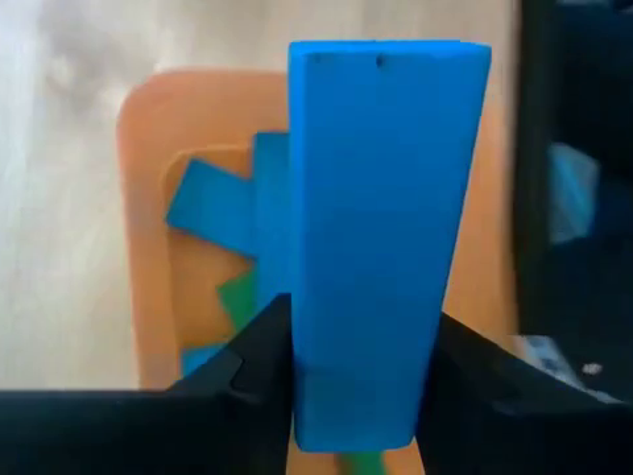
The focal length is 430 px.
What's the distance from my viewpoint to the long blue block located at (377,238)?
roughly 2.6 inches

distance from pixel (297,401) to the long blue block located at (377,238)?
roughly 1.4 inches

What distance separates pixel (96,232) from the camera?
roughly 6.3 inches

Can you tell if pixel (360,256) is more than 1 inch away from the camera?
yes

